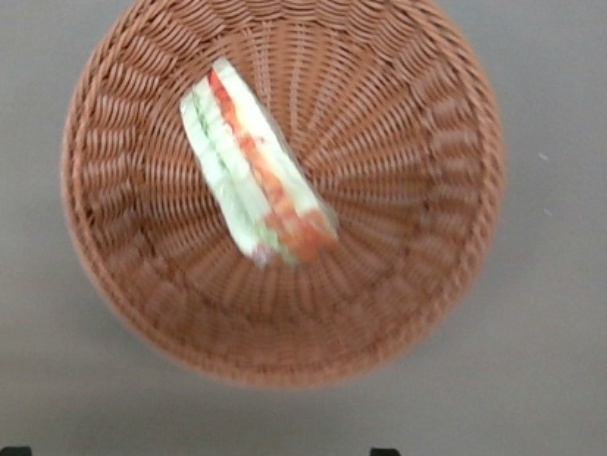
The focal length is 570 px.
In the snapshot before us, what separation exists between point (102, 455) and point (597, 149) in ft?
1.555

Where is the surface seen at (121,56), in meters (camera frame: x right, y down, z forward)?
(-0.116, -0.108, 0.360)

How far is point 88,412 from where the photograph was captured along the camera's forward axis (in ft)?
1.547

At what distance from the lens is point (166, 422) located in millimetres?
478

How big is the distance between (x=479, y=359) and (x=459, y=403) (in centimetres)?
4.3

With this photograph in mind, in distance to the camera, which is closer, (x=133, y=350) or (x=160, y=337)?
(x=160, y=337)

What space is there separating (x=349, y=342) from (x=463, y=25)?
23.7 cm

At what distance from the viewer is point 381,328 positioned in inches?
16.64

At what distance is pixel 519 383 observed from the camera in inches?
19.18

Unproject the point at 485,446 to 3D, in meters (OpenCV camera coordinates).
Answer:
(0.159, 0.191, 0.500)

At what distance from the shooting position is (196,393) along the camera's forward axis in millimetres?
473

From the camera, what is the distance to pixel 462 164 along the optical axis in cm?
40.0

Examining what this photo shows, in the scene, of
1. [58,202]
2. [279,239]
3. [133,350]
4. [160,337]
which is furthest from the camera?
[133,350]

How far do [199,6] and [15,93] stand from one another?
6.14 inches

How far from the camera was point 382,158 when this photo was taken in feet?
1.374

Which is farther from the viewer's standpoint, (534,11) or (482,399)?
(482,399)

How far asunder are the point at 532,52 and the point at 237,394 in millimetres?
345

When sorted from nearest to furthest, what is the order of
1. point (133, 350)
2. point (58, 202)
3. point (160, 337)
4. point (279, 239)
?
point (279, 239), point (160, 337), point (58, 202), point (133, 350)

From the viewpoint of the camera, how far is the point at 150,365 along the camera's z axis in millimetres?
464

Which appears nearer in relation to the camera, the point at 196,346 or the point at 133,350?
the point at 196,346

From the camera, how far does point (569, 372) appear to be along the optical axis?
1.599 feet

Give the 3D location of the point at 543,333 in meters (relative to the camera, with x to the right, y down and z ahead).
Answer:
(0.194, 0.086, 0.477)

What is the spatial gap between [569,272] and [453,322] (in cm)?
9.6
